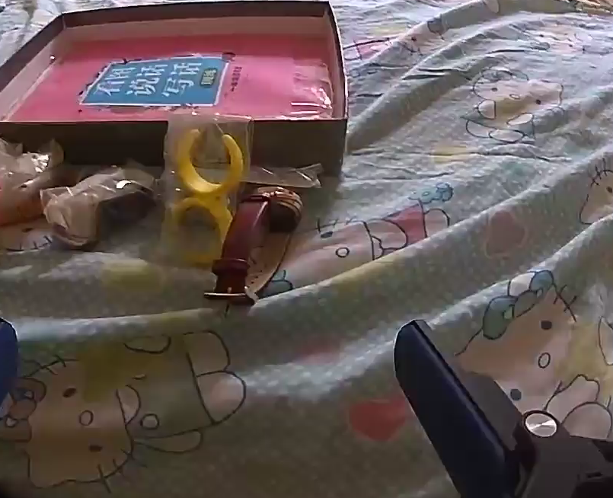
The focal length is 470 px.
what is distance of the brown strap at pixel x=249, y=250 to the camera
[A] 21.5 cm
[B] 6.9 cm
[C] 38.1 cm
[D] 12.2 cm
[A] 21.5 cm
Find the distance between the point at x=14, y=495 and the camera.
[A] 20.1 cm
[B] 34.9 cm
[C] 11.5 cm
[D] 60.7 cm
[A] 20.1 cm
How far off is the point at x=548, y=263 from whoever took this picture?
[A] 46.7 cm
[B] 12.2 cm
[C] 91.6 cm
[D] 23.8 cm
[D] 23.8 cm
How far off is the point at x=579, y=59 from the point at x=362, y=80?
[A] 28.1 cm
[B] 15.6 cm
[A] 28.1 cm
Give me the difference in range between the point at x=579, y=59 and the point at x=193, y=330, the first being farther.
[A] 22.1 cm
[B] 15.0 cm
[A] 22.1 cm
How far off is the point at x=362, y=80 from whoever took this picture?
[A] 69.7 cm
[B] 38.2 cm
[B] 38.2 cm
